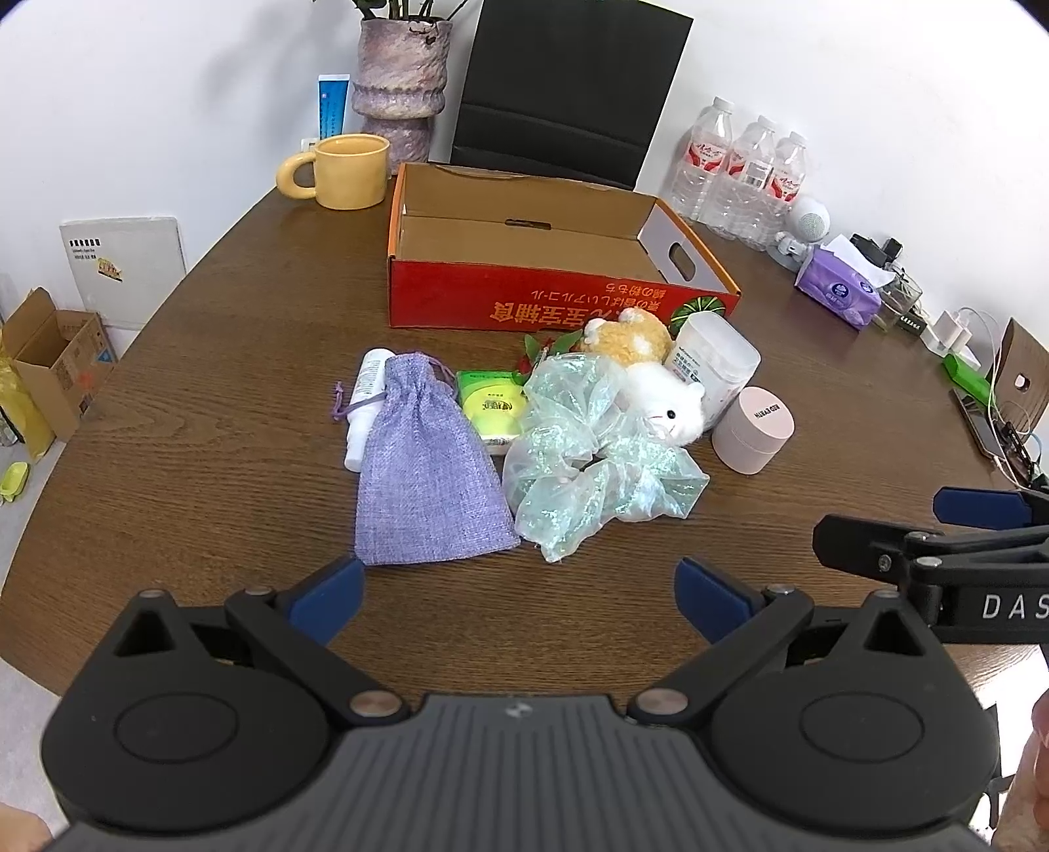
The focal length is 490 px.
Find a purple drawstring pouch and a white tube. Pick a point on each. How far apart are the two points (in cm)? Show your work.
Purple drawstring pouch: pixel (427, 466), depth ~ 30.3 cm
White tube: pixel (360, 429), depth ~ 30.4 cm
Difference in the image plane ~ 5.0 cm
Depth difference = 30.4 - 30.3 = 0.1 cm
Distance = sqrt(difference in the image plane**2 + depth difference**2) = sqrt(5.0**2 + 0.1**2) = 5.0 cm
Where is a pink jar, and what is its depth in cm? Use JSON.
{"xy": [754, 430], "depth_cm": 34.7}
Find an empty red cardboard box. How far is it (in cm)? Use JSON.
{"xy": [558, 309], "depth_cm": 41.6}
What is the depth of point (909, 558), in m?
0.102
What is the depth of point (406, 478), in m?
0.294
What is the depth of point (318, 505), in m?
0.291
